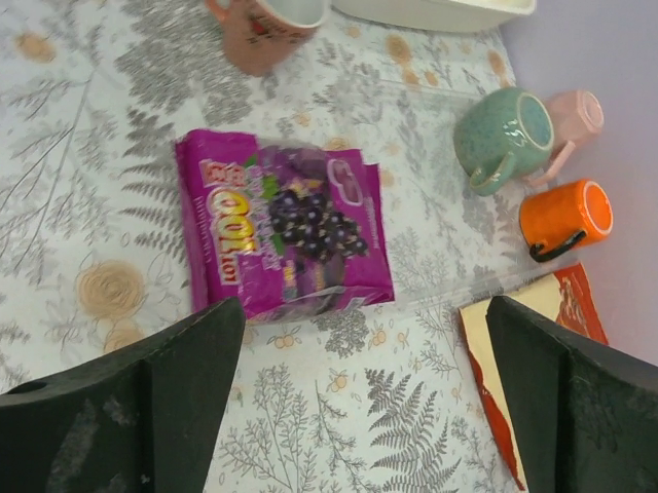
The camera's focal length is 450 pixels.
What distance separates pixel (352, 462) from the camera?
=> 14.6 in
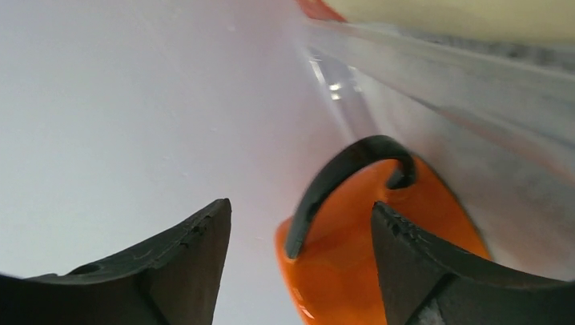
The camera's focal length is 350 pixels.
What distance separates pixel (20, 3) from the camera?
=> 6.5 in
